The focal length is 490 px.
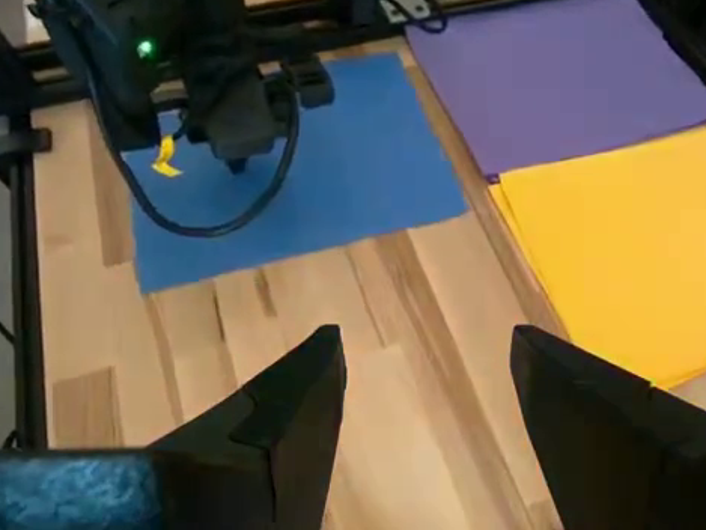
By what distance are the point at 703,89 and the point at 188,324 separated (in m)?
0.618

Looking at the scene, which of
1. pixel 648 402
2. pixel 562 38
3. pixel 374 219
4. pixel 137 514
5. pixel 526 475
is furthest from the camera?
pixel 562 38

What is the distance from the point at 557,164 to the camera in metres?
0.490

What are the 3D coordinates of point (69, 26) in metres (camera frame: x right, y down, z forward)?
(-0.160, -0.136, 0.288)

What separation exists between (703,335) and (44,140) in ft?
2.139

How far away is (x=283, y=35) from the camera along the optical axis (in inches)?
22.28

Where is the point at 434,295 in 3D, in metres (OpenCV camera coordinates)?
(0.073, 0.027, 0.428)

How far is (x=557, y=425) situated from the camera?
0.081m

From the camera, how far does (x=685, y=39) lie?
56.5cm

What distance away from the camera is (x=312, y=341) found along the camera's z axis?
95 millimetres

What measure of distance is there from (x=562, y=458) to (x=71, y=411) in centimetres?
40.3

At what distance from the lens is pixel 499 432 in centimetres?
37.3

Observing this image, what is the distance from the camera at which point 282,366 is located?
8.2 cm

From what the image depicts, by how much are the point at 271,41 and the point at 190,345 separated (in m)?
0.352

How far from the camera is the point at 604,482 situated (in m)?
0.068

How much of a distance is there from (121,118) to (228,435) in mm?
333

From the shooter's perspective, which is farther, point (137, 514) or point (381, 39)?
point (381, 39)

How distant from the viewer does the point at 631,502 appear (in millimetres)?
61

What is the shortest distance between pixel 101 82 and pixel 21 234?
224mm

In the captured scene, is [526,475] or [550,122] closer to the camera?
[526,475]

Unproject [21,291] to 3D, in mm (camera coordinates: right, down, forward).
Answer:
(-281, 22, 436)

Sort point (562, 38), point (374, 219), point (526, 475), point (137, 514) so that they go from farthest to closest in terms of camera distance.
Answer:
1. point (562, 38)
2. point (374, 219)
3. point (526, 475)
4. point (137, 514)

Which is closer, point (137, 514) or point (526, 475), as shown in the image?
point (137, 514)
